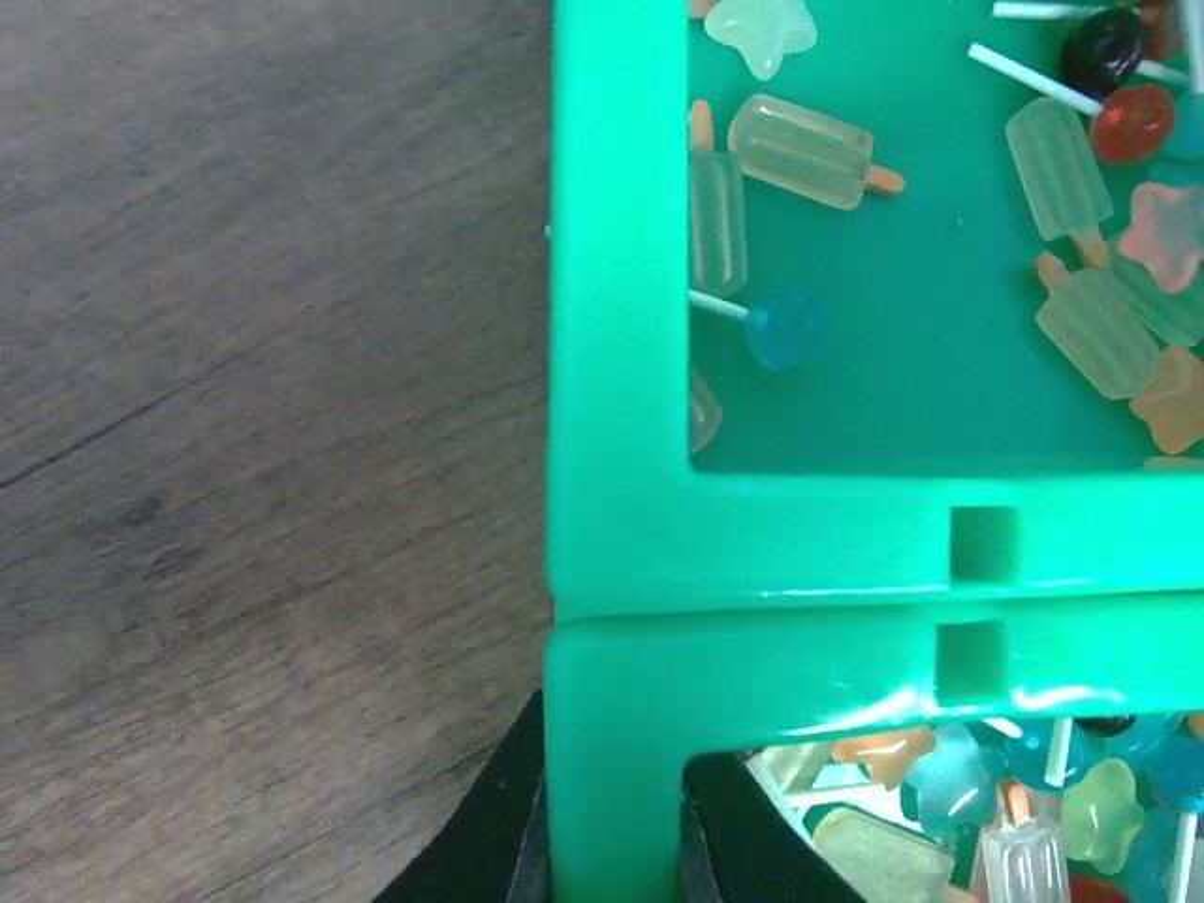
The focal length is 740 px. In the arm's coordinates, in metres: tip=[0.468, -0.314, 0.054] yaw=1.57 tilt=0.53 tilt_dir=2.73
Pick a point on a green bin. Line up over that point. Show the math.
Green bin: pixel (621, 546)
Where the gripper would land: (565, 660)
Gap right in the image: about -0.009 m, ignoring height (the point only appears right of the landing spot because of the viewpoint)
Gap up in the image: about 0.026 m
Image right, in the arm's axes = (cos(yaw), sin(yaw)) = (cos(1.57), sin(1.57)) = (0.001, 1.000)
Image up, in the arm's axes = (-sin(yaw), cos(yaw)) = (-1.000, 0.001)
Move = gap right * image right + gap up * image up = -0.009 * (0.001, 1.000) + 0.026 * (-1.000, 0.001) = (-0.026, -0.009) m
New position = tip + move = (0.468, -0.314) + (-0.026, -0.009) = (0.442, -0.323) m
Length of the move = sqrt((-0.026)^2 + (-0.009)^2) = 0.028 m
Lined up before the move (within 0.02 m)? 0.028 >= 0.02, so no
